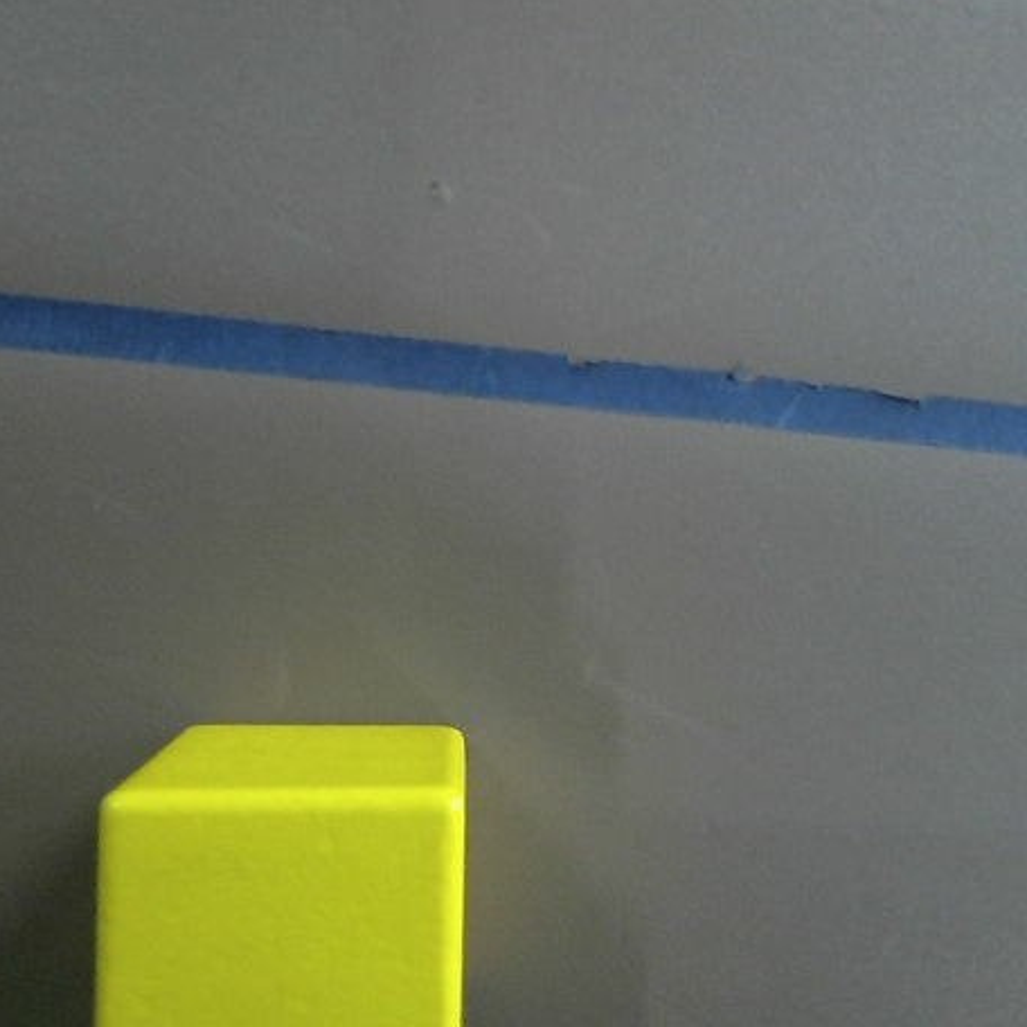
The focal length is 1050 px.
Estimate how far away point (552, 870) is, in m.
0.197
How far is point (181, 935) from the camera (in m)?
0.143
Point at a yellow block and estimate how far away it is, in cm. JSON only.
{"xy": [280, 863], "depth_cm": 14.5}
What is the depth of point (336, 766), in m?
0.162
